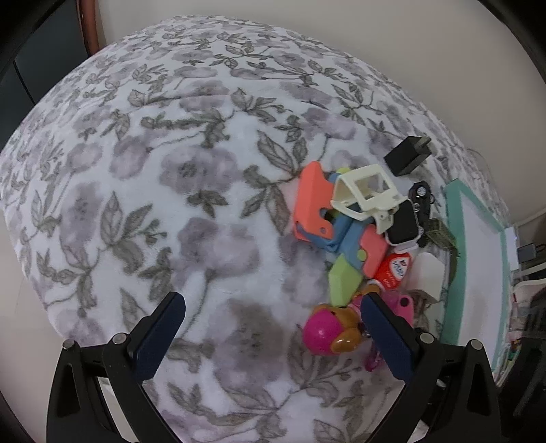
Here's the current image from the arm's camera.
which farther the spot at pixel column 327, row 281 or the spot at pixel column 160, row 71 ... The spot at pixel column 160, row 71.
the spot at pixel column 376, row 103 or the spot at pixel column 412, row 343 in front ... The spot at pixel column 412, row 343.
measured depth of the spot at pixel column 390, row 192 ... 149 millimeters.
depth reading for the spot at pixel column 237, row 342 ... 142 millimeters.
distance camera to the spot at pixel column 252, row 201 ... 178 millimeters.
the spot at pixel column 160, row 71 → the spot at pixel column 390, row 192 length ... 357 millimeters.
